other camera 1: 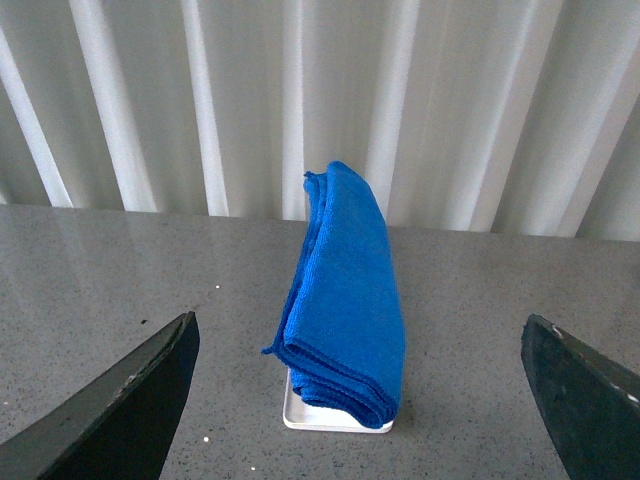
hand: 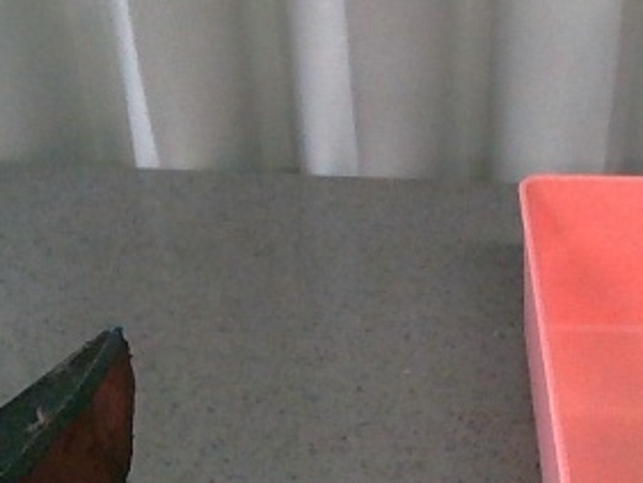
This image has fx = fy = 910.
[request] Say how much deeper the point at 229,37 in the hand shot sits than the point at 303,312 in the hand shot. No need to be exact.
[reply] 117 millimetres
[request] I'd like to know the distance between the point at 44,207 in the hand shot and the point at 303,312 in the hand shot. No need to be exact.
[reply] 243 millimetres
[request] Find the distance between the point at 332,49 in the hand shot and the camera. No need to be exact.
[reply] 654 millimetres
